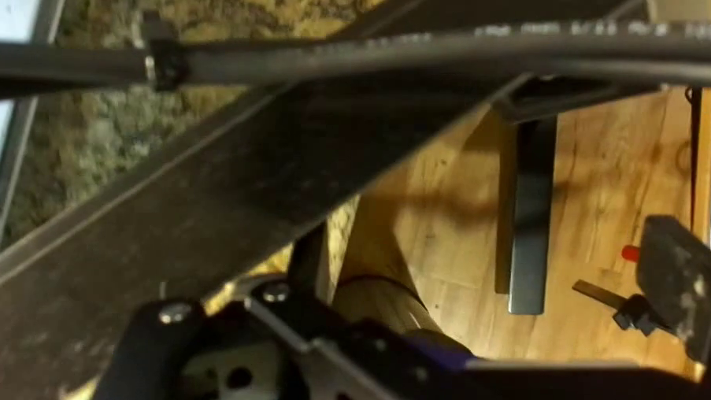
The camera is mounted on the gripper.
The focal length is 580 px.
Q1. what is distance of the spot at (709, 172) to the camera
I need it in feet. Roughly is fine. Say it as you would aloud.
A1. two feet

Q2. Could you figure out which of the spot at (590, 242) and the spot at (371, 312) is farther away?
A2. the spot at (590, 242)

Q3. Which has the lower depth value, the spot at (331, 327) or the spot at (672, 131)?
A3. the spot at (331, 327)

